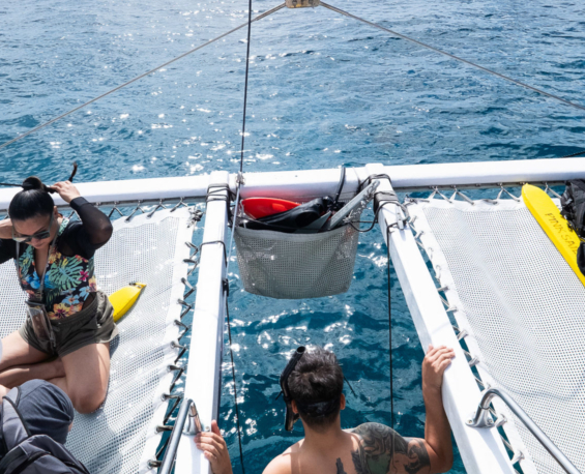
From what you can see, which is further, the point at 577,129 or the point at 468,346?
the point at 577,129

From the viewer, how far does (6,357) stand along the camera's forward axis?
2850 millimetres

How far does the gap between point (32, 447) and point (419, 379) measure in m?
3.25

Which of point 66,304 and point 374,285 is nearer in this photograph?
point 66,304

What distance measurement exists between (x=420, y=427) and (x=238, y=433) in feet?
4.25

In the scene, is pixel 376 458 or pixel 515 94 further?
pixel 515 94

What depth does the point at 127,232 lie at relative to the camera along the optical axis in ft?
11.8

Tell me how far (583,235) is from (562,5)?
14398 mm

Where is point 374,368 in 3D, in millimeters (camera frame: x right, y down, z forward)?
(667, 1086, 4412)

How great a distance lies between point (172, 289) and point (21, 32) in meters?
13.6

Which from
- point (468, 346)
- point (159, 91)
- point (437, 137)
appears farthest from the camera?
point (159, 91)

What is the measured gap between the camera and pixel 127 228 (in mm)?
3637

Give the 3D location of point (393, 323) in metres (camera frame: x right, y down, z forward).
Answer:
(0.92, 0.80, 4.98)

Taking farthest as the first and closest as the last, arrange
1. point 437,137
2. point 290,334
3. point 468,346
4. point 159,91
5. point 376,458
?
point 159,91 > point 437,137 > point 290,334 > point 468,346 > point 376,458

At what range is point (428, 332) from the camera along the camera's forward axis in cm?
261

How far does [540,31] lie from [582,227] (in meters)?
11.6

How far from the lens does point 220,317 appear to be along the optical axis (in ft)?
8.89

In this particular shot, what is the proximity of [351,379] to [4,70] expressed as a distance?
1062cm

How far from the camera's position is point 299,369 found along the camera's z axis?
78.3 inches

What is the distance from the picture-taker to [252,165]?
778 centimetres

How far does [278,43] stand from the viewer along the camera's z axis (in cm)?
1281

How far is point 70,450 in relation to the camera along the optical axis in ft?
7.98

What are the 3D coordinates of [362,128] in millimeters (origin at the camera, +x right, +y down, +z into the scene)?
(1097, -1689, 8787)
